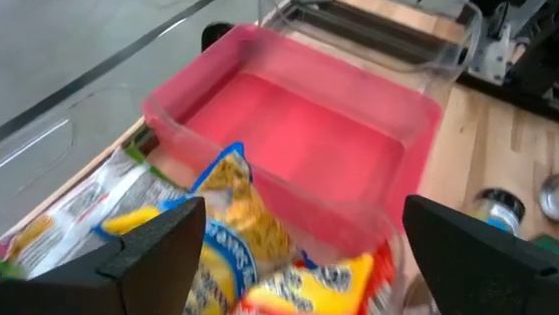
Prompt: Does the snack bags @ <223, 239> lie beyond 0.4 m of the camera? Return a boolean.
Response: False

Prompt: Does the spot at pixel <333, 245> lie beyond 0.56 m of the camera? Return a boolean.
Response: False

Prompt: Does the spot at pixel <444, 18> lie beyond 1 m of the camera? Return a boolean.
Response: False

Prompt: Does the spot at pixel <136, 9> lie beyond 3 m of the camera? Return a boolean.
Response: False

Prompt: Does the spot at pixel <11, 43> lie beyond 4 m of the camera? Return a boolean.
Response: False

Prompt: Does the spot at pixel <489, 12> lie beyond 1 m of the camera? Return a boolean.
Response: False

